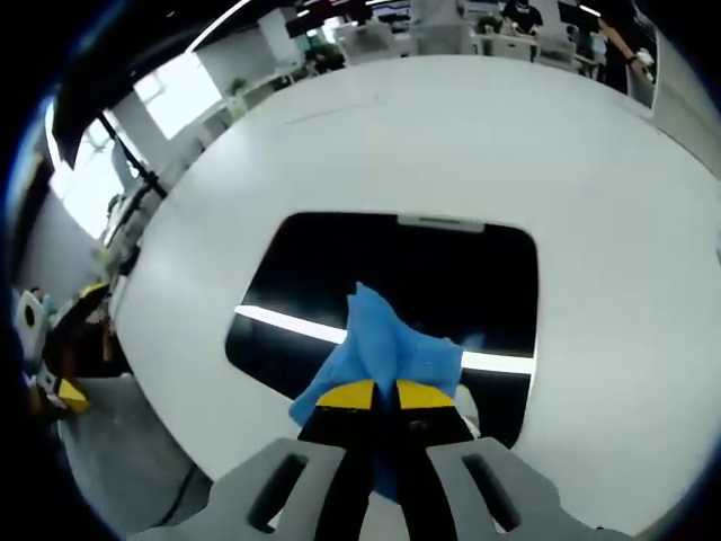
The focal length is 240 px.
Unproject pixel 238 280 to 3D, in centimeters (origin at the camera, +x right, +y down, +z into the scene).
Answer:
(-13.8, 0.4, 21.5)

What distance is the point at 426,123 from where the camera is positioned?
27.2 centimetres

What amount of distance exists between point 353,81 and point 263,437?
77.6 centimetres

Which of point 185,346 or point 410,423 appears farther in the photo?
point 185,346

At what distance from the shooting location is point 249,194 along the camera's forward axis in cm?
29.9

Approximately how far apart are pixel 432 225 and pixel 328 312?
0.101 metres

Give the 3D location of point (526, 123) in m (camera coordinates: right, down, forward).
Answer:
(0.215, -0.214, 0.231)

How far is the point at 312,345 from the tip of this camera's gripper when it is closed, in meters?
0.060

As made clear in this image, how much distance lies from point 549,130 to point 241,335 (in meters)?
0.438

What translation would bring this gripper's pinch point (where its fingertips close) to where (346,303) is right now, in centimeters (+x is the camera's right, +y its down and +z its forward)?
(-3.0, -3.6, 3.6)

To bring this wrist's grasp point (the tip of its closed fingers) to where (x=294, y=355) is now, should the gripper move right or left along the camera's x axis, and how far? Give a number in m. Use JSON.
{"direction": "left", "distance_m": 0.066}

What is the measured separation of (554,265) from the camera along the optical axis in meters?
0.138

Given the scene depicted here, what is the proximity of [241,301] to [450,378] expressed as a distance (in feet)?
0.600

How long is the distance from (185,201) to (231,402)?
0.512 m

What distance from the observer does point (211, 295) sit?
8.57 inches

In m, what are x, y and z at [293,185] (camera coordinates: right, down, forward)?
(-0.100, -0.113, 0.271)

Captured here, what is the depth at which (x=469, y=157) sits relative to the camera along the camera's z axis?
216 millimetres

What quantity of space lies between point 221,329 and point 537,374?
0.258 metres

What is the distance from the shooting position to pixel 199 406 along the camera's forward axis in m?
0.155

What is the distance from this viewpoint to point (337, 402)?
0.086 metres

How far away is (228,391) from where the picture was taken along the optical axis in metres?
0.157

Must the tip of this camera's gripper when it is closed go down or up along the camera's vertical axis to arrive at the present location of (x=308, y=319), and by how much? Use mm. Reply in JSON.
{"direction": "up", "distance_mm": 24}

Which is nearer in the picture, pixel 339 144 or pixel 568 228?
pixel 568 228

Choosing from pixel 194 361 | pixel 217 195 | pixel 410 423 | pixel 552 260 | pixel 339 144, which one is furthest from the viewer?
pixel 217 195

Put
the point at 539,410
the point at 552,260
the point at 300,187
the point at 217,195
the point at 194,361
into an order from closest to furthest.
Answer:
the point at 539,410 → the point at 552,260 → the point at 194,361 → the point at 300,187 → the point at 217,195

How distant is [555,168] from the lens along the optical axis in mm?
180

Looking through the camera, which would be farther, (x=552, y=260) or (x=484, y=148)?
(x=484, y=148)
